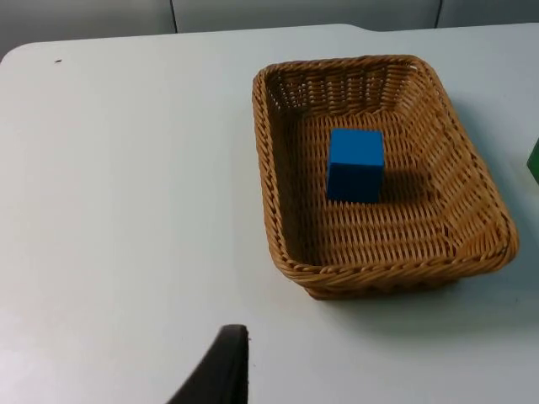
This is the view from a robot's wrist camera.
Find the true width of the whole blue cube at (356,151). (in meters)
0.051
